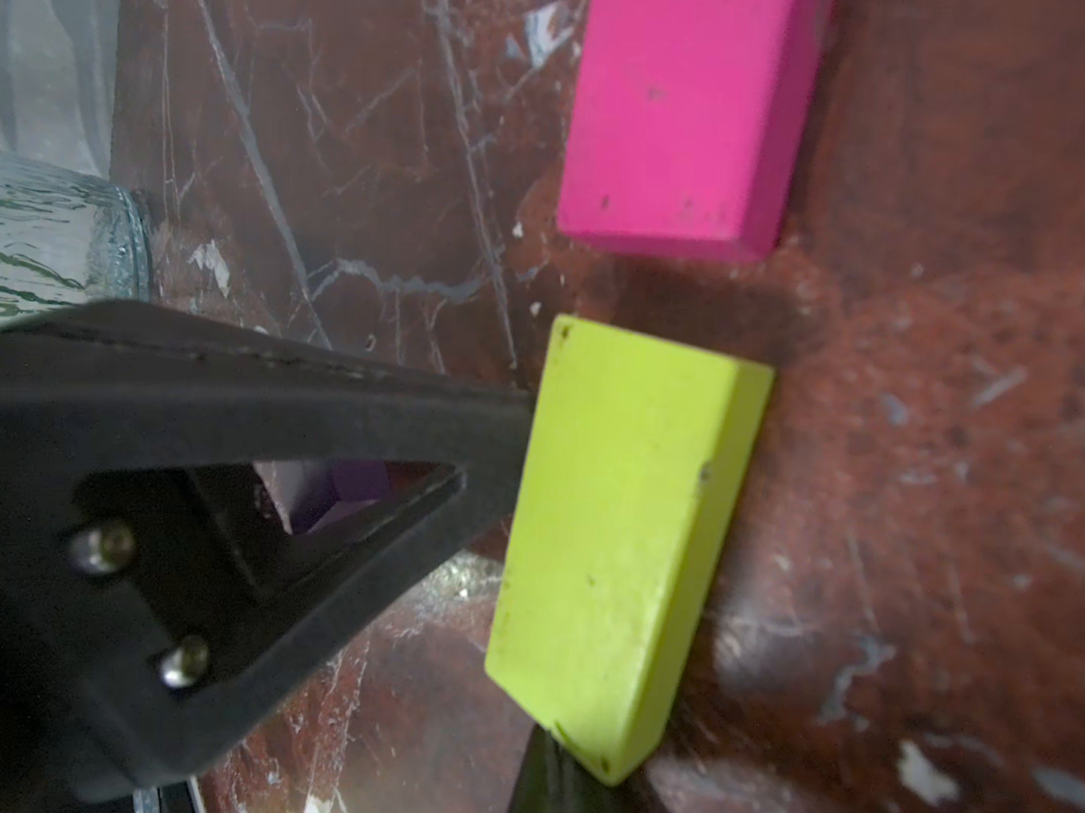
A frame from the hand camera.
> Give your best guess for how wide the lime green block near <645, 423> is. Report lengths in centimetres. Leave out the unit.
3.1
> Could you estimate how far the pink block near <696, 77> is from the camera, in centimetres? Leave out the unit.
6.1
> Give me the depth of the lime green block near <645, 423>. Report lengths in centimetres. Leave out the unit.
6.7
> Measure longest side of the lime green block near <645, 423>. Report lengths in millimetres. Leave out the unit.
58
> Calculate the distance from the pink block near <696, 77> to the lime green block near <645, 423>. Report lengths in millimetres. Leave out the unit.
39
